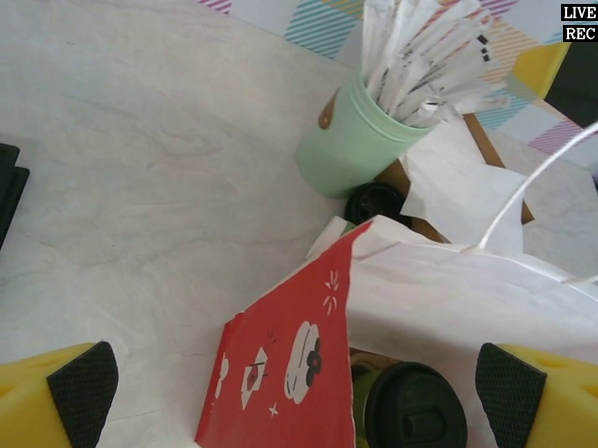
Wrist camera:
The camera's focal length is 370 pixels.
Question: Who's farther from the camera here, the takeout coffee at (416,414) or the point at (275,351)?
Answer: takeout coffee at (416,414)

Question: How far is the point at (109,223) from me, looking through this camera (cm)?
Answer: 36

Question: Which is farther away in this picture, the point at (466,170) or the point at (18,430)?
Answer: point at (466,170)

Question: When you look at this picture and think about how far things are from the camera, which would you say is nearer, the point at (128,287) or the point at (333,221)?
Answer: point at (128,287)

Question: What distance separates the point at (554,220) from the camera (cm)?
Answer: 67

